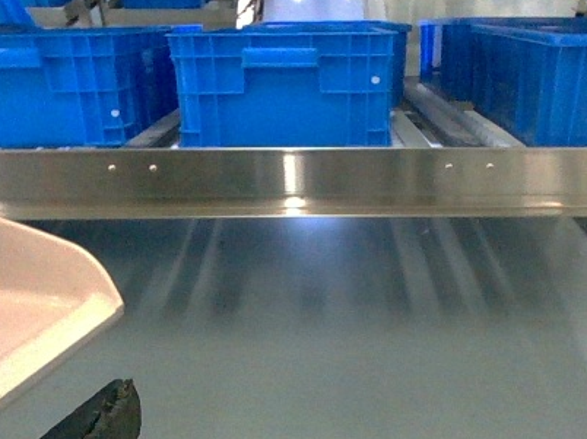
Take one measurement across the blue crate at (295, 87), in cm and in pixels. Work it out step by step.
Physical span ≈ 29.9 cm
Edges: (178, 87), (392, 87)
Span in the image = 392 − 178 = 214 px
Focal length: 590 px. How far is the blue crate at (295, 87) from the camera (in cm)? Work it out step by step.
Distance from the camera = focal length × physical span ÷ span in the image = 590 × 29.9 ÷ 214 = 82.4 cm
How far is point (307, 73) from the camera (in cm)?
81.3
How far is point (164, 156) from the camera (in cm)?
79.7
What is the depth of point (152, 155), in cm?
79.6
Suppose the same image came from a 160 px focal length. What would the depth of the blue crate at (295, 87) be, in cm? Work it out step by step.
Distance from the camera = focal length × physical span ÷ span in the image = 160 × 29.9 ÷ 214 = 22.4 cm
